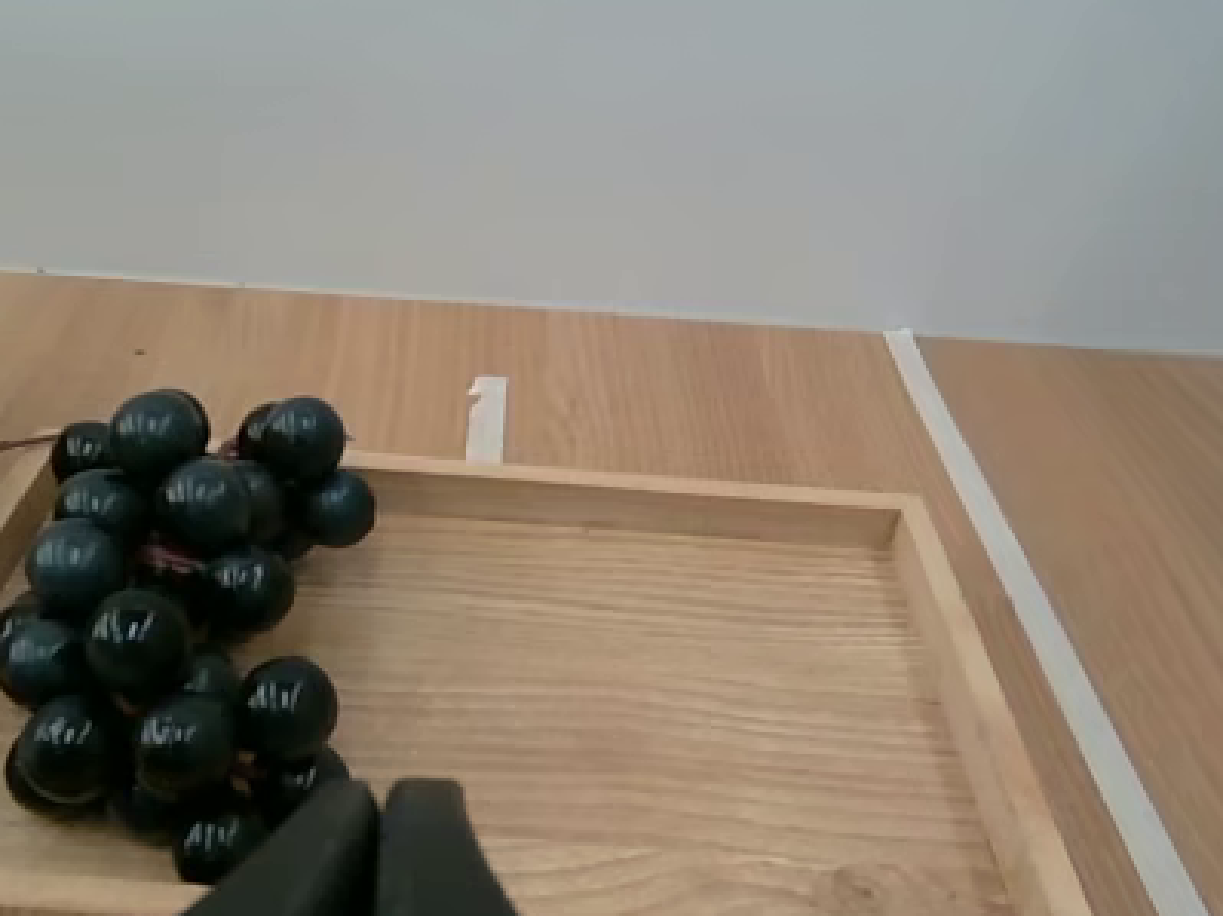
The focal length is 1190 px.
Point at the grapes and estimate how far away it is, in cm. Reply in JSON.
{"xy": [170, 620], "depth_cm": 23.6}
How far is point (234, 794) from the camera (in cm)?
23.9
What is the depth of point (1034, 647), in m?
0.33
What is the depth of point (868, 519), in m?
0.34
